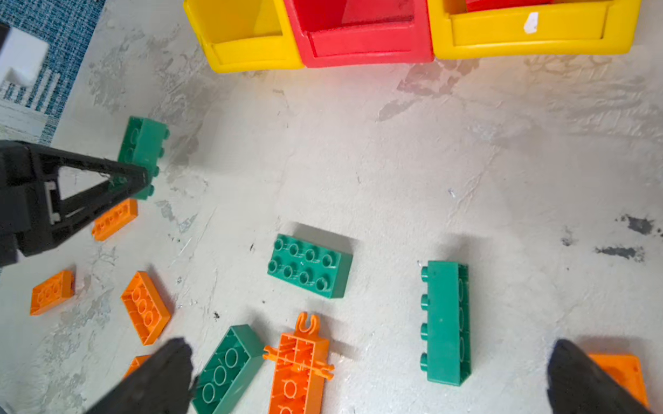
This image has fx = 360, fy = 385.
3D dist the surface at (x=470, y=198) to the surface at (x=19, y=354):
57.6 centimeters.
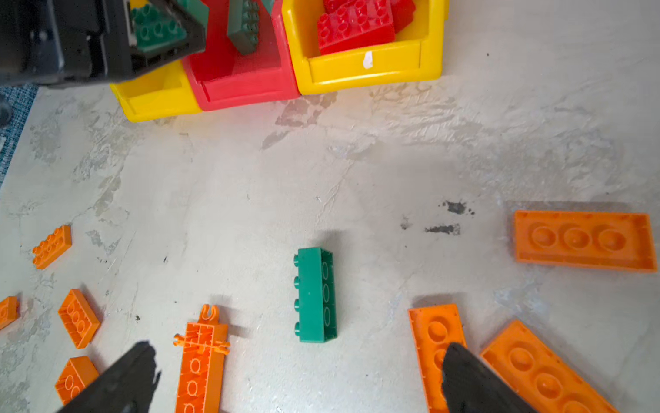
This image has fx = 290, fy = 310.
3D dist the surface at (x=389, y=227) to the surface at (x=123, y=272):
31.1 centimeters.
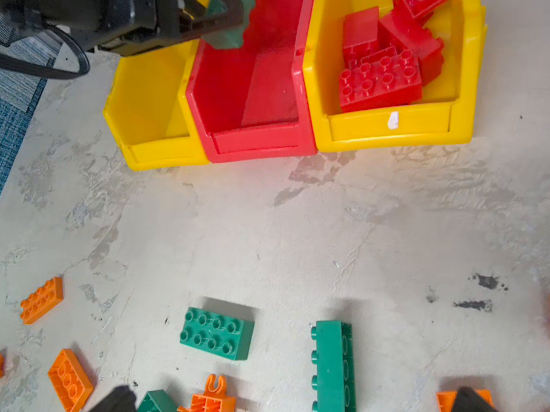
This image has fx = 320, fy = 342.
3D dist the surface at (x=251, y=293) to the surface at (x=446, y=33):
28.6 centimeters.
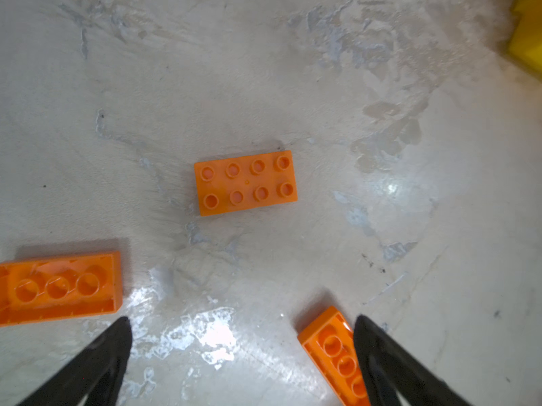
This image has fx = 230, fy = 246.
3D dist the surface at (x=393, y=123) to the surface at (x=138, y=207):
18.9 centimeters.
